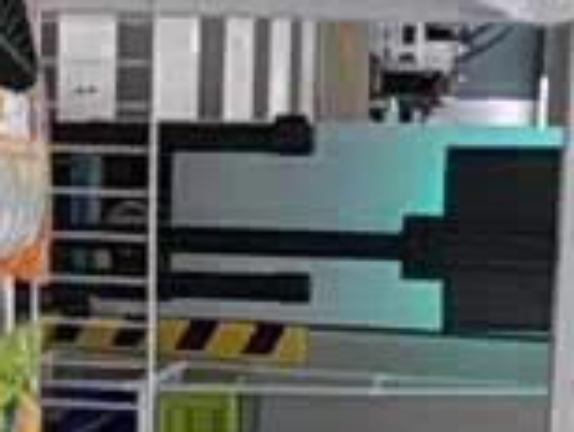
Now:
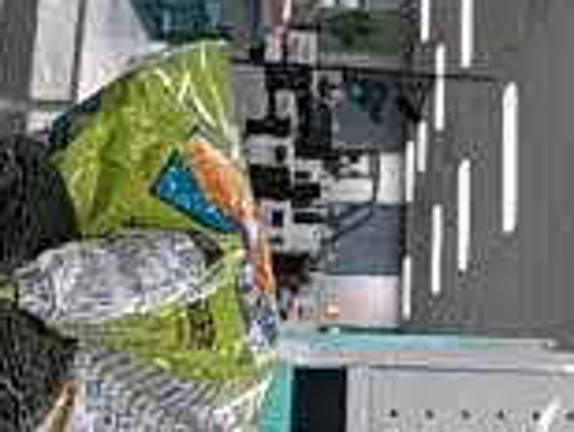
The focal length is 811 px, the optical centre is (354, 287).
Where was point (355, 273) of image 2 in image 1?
[488, 96]
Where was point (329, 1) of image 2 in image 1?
out of view
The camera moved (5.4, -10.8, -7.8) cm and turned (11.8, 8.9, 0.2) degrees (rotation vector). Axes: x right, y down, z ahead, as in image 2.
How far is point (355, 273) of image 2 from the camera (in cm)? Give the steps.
In image 1: (488, 96)
Lens distortion: small
Corrected for the turn = (488, 96) rotated by (-11.8, -8.9, -0.2) degrees = (358, 268)
Parallax in y = 268 - 273 = -5 px, too small to triangulate
Depth by eye: about 894.2 cm
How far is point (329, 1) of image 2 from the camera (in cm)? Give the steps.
In image 1: out of view, so can't triangulate
Depth by eye: about 750.8 cm
